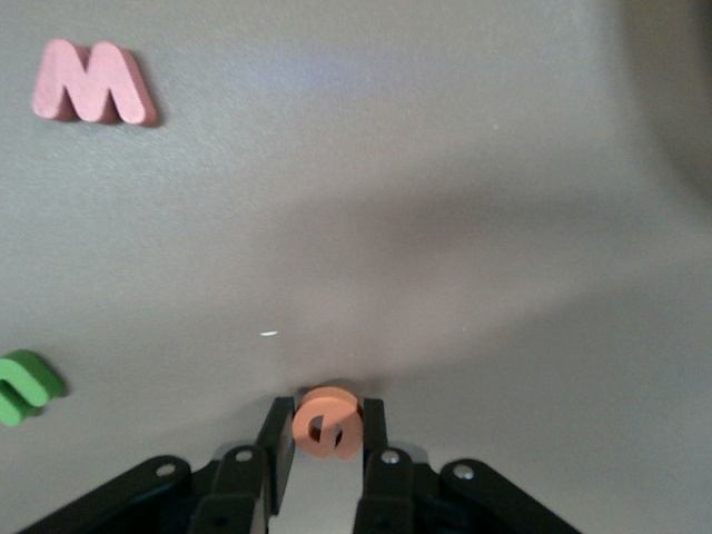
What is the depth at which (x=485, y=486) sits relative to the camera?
4.07 inches

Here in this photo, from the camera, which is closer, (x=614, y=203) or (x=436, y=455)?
(x=614, y=203)

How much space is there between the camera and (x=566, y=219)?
0.150 metres

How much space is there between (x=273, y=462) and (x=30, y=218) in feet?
0.400

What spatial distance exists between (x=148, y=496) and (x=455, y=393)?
0.108 metres

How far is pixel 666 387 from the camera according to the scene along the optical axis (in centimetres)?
16.4

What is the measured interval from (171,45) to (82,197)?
6.1 centimetres

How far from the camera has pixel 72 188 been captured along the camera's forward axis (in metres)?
0.150

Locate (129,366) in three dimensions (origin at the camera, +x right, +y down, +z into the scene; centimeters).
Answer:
(-8.8, 3.8, 16.5)

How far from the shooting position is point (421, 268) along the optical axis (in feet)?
0.508

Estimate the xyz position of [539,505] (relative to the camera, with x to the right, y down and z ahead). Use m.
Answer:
(0.041, 0.054, 0.097)

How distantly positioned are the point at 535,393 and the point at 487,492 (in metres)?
0.074

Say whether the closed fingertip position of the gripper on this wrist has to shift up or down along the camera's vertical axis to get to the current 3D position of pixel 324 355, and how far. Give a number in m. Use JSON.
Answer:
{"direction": "up", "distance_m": 0.027}

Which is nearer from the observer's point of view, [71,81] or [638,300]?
[71,81]

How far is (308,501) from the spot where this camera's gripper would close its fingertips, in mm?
40

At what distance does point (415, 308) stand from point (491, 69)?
0.085m

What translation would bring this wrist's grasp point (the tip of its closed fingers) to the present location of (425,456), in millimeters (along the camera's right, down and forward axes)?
(37, 15, 6)

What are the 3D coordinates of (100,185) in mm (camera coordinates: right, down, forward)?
(-91, -29, 150)

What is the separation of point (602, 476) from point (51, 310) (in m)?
0.225

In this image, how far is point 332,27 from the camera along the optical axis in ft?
0.453

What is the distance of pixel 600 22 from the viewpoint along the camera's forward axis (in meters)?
0.136

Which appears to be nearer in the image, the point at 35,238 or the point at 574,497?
the point at 35,238

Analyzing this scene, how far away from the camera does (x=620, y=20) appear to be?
13.6 cm

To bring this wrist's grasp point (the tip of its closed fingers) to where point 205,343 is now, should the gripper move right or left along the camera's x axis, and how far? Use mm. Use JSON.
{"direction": "left", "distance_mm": 47}

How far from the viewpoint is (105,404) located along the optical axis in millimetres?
168
